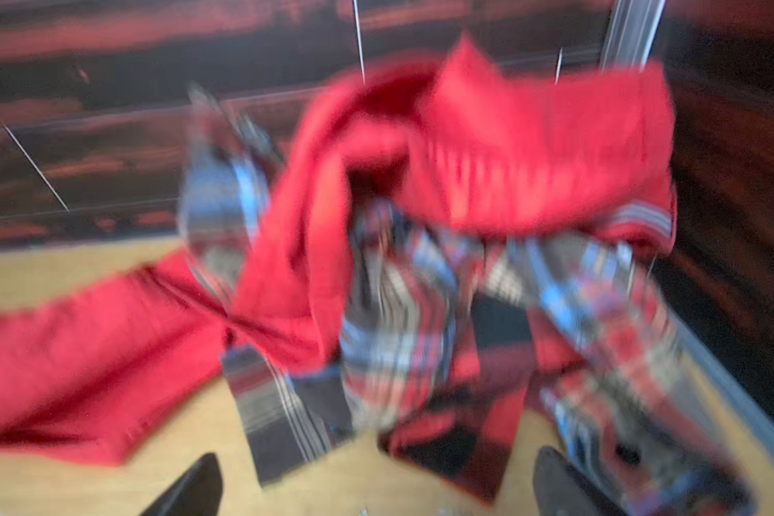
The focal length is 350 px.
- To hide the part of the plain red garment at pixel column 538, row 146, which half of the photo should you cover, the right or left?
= right
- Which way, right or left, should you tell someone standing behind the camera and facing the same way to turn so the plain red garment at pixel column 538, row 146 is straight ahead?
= right
